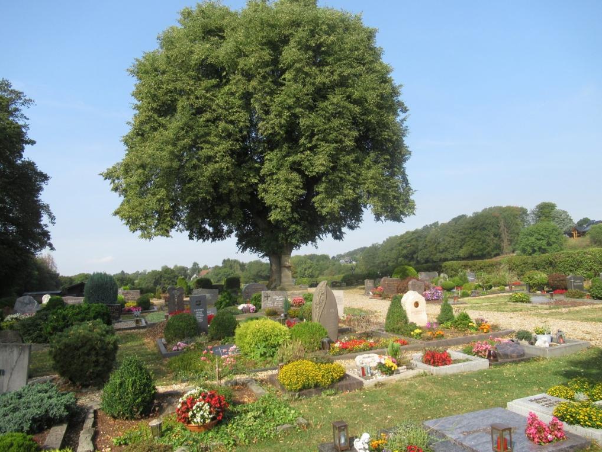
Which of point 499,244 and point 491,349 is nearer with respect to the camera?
point 491,349

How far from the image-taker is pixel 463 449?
5.03 m

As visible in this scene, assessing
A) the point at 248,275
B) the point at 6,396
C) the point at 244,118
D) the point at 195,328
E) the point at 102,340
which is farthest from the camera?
the point at 248,275

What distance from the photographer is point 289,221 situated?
26.4m

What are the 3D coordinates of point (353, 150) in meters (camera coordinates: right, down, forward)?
(2.93, -4.26, 24.98)

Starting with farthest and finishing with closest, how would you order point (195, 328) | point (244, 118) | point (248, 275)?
point (248, 275) → point (244, 118) → point (195, 328)

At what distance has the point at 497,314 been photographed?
1749 centimetres

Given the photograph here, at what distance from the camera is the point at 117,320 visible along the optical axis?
20944 millimetres

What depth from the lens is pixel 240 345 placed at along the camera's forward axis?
36.7 ft

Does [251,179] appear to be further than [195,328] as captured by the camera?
Yes

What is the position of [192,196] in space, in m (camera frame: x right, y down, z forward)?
(-5.71, -1.55, 23.30)

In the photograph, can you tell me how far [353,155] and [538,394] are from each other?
59.6 ft

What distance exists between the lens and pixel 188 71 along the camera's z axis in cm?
2427

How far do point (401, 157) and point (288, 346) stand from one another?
19.3 metres

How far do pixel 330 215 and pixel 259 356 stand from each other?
1592 cm

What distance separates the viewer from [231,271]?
79821 mm

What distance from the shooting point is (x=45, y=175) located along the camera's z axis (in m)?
33.7

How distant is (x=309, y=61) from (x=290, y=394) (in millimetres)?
19856

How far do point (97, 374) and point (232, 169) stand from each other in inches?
634

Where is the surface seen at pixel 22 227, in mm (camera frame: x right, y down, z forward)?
(-20460, 130, 32608)

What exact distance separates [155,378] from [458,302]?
17.1 meters

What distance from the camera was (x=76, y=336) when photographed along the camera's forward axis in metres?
8.93

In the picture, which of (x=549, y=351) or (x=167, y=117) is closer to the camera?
(x=549, y=351)
